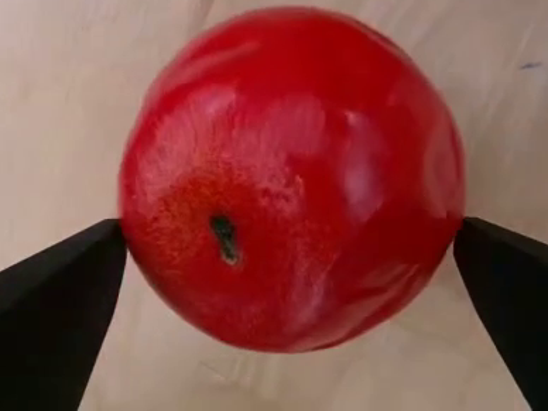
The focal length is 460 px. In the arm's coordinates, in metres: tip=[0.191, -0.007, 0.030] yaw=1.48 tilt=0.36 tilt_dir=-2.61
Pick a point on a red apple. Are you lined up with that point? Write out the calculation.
Red apple: at (288, 178)
Where the gripper would land: (288, 240)
Gap right in the image ≈ 0.003 m
Gap up in the image ≈ 0.016 m
Image right, in the arm's axes = (cos(yaw), sin(yaw)) = (cos(1.48), sin(1.48)) = (0.091, 0.996)
Image up, in the arm's axes = (-sin(yaw), cos(yaw)) = (-0.996, 0.091)
Move = gap right · image right + gap up · image up = 0.003 · (0.091, 0.996) + 0.016 · (-0.996, 0.091) = (-0.016, 0.004) m
Goal = tip + move = (0.191, -0.007) + (-0.016, 0.004) = (0.175, -0.003) m
Distance to move = √((-0.016)² + 0.004²) = 0.016 m
Lined up (within 0.02 m)? 0.016 < 0.02, so yes
